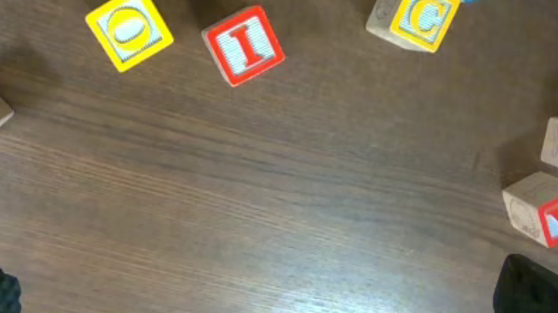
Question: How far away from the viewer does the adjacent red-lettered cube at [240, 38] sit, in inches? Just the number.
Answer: 8.6

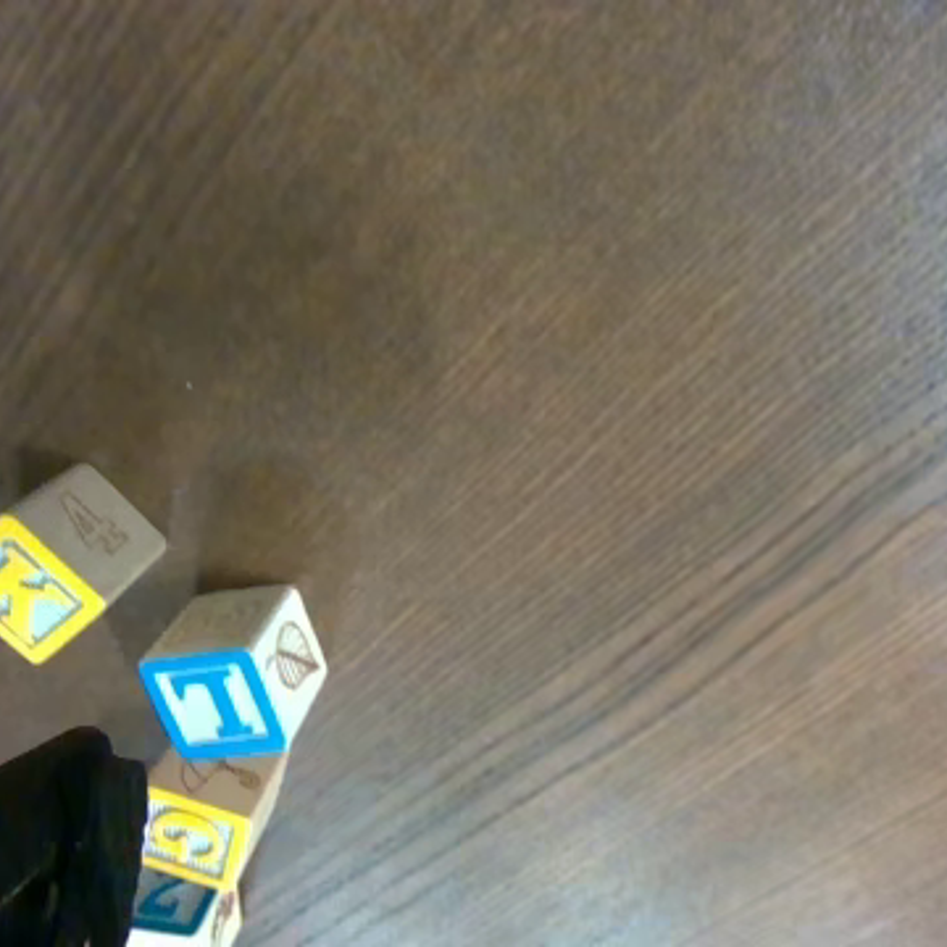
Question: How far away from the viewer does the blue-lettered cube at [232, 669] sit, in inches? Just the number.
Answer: 7.9

